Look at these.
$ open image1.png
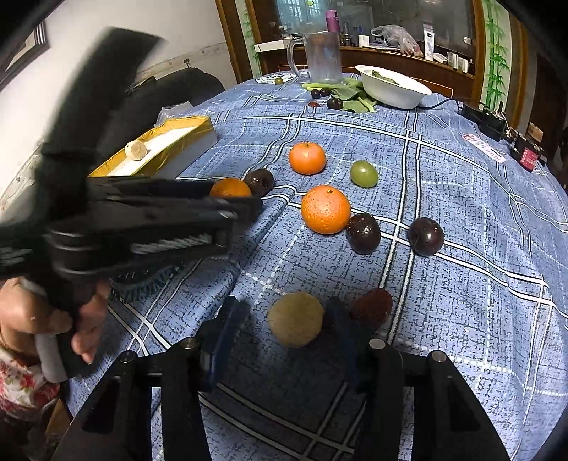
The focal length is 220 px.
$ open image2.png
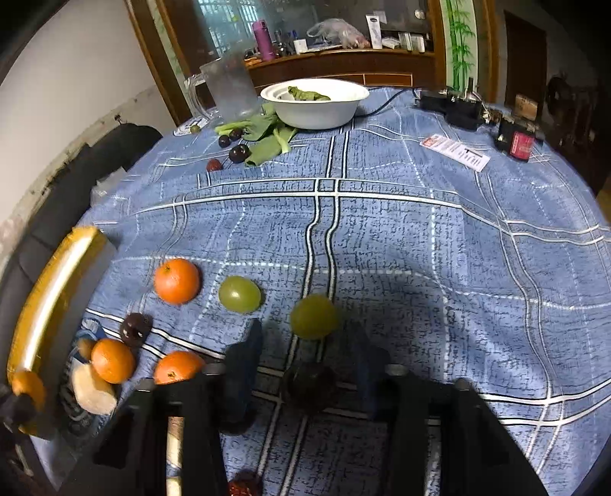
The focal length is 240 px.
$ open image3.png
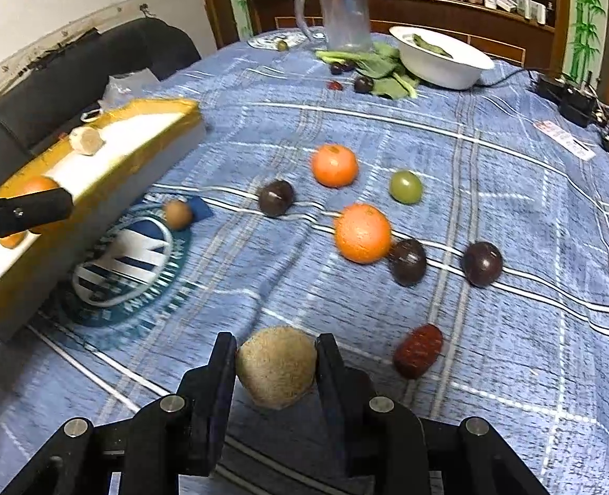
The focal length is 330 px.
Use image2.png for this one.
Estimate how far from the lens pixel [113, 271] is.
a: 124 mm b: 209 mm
b

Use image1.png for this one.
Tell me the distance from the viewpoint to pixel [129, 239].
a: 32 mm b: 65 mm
b

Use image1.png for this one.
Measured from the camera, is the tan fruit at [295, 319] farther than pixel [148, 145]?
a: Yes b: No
b

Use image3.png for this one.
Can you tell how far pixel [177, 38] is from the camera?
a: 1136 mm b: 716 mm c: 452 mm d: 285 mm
a

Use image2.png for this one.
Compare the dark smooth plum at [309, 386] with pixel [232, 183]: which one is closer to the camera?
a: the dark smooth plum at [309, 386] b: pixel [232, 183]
a

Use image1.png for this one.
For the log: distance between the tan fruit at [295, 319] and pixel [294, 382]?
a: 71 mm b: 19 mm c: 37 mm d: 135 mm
c

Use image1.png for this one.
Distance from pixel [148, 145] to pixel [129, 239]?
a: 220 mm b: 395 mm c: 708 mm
b

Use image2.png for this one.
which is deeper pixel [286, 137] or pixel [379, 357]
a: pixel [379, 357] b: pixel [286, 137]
b

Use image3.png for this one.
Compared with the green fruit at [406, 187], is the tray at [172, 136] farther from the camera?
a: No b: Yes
b

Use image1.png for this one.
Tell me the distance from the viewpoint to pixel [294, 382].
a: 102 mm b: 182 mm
a

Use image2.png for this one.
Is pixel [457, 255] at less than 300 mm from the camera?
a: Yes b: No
a

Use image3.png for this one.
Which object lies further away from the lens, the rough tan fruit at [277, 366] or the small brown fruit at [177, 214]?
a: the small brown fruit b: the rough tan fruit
a

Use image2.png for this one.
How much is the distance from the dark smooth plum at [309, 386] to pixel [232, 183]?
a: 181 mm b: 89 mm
a

